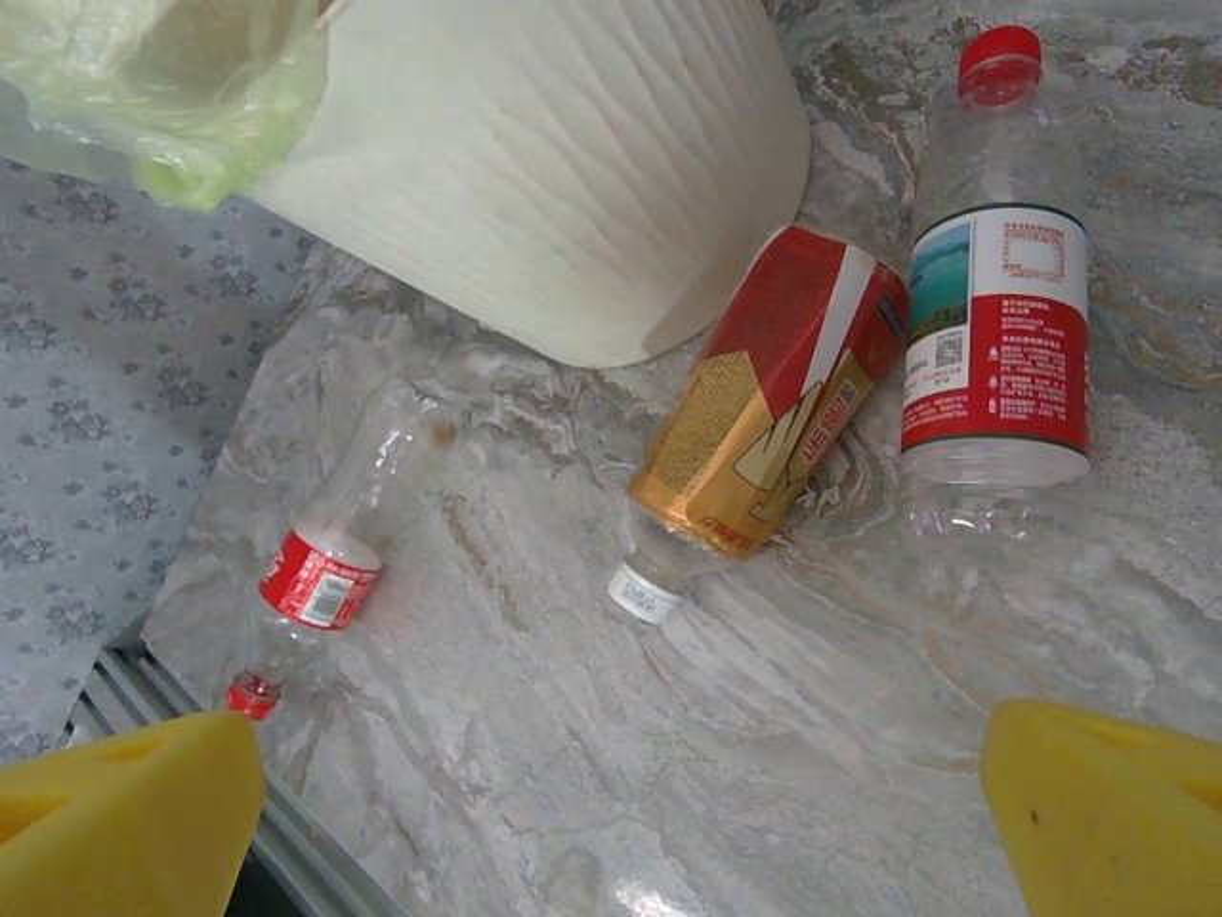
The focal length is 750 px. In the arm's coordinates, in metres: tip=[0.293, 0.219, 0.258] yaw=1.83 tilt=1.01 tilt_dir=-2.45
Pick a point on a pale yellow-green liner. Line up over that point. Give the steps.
Pale yellow-green liner: at (172, 88)
Going straight down, the gripper lands at: (979, 775)
Error right in the picture ≈ -0.125 m
Error up in the picture ≈ 0.176 m
Picture right, in the arm's axes = (cos(yaw), sin(yaw)) = (cos(1.83), sin(1.83)) = (-0.256, 0.967)
Picture up, in the arm's axes = (-sin(yaw), cos(yaw)) = (-0.967, -0.256)
Move = error right · picture right + error up · picture up = -0.125 · (-0.256, 0.967) + 0.176 · (-0.967, -0.256) = (-0.138, -0.166) m
Goal = tip + move = (0.293, 0.219) + (-0.138, -0.166) = (0.155, 0.053) m
Distance to move = √((-0.138)² + (-0.166)²) = 0.216 m
Lined up already (within 0.02 m)? 0.216 ≥ 0.02, so no
